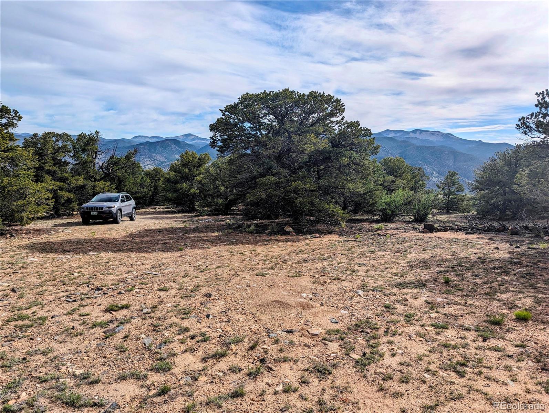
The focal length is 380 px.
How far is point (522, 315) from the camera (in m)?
4.861
